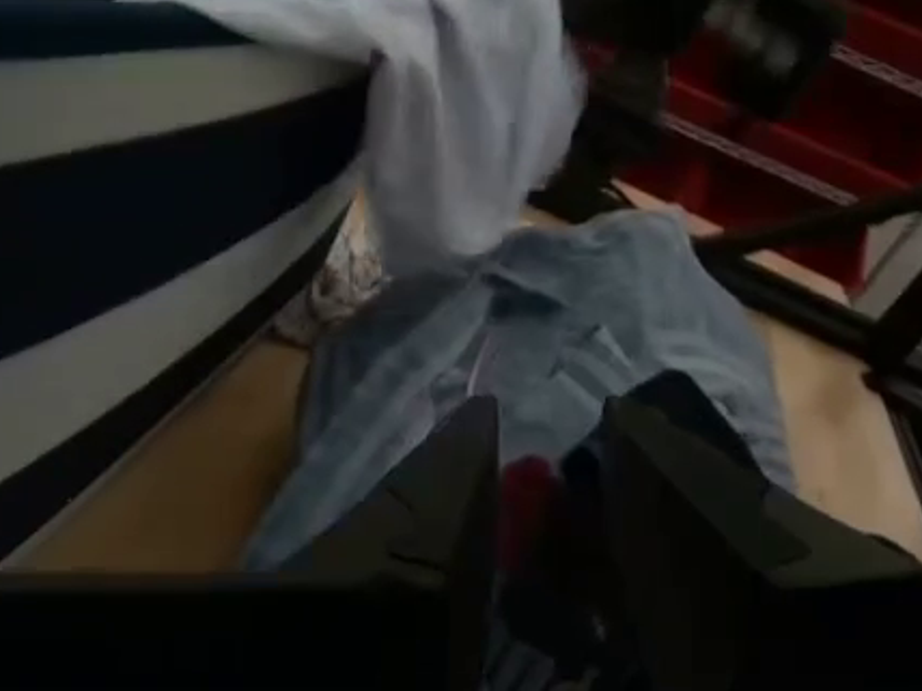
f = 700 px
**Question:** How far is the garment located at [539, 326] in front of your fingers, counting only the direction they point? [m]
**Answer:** 0.245

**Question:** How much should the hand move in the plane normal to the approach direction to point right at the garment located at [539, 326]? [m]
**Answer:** 0.015 to the right, 0.077 down

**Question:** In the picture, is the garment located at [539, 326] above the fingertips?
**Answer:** yes

